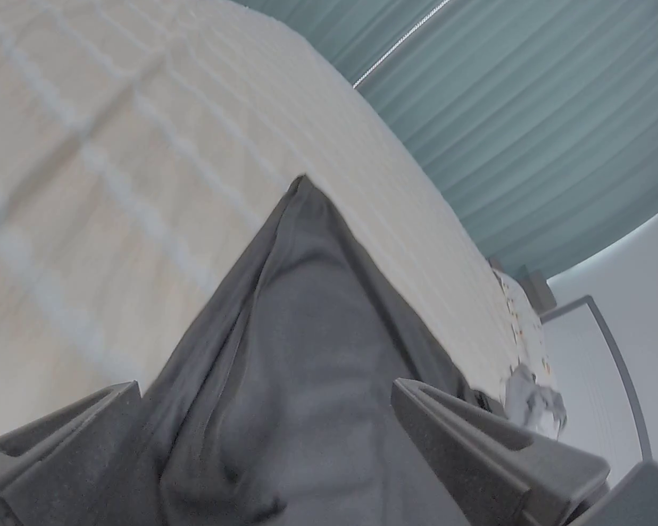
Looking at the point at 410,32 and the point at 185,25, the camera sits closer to the point at 185,25.
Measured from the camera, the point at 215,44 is 33.5 centimetres away.
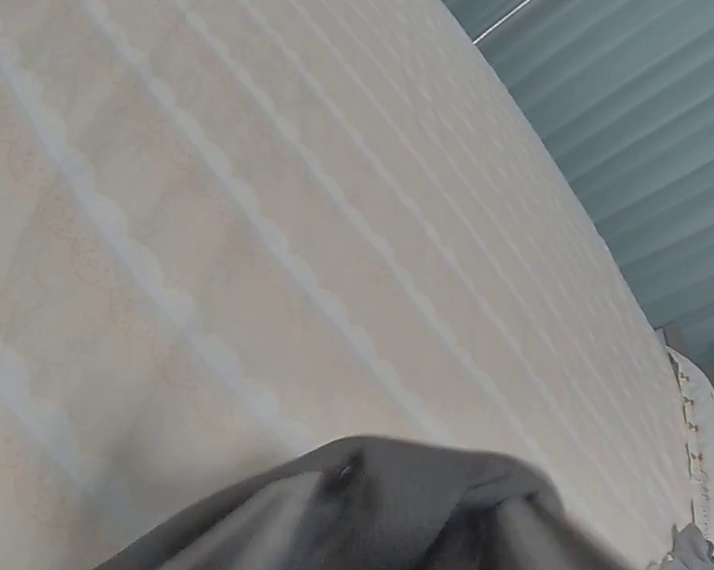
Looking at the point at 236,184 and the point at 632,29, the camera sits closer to the point at 236,184.
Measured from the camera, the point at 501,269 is 44.4 centimetres away.
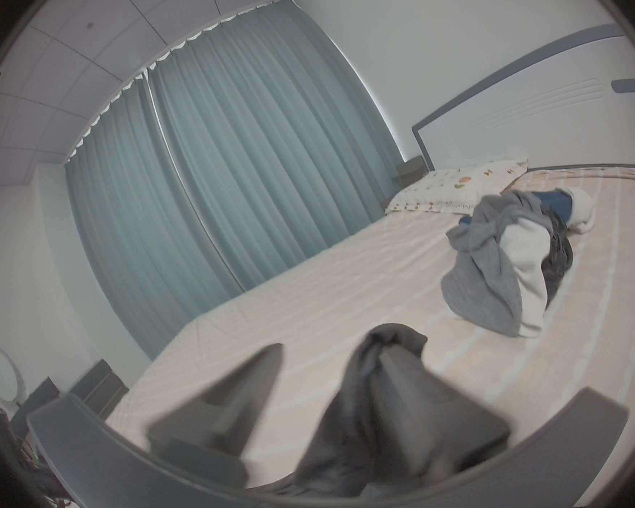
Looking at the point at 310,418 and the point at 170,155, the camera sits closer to the point at 310,418.
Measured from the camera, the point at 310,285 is 72.0 centimetres away.
